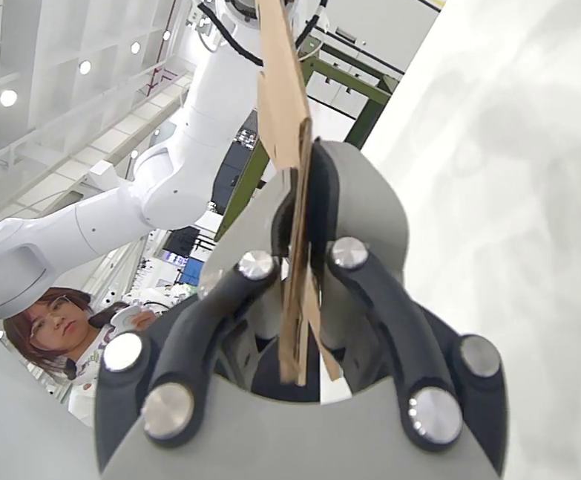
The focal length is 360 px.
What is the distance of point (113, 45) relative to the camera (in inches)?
209.09

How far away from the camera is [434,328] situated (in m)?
0.083

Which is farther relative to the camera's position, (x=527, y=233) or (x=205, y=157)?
(x=205, y=157)

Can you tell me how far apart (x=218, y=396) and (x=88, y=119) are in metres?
6.807

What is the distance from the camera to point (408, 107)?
502 millimetres

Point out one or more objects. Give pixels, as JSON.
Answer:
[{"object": "carton", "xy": [280, 88]}]

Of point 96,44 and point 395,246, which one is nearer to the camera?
point 395,246

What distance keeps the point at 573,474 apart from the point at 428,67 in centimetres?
47.4

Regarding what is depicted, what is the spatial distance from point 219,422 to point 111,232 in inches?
22.20

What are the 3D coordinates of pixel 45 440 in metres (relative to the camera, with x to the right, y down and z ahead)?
(-0.265, 0.217, 0.435)

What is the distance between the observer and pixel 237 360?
0.085m

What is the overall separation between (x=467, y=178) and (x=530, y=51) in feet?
0.433

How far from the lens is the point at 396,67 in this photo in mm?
1394

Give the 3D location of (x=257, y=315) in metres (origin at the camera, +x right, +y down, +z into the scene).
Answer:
(-0.007, 0.016, 0.086)

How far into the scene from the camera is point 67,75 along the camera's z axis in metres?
4.915

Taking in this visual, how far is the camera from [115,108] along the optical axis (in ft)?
19.873

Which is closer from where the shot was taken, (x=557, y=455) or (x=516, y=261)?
(x=557, y=455)

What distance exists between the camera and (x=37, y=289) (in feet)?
1.874
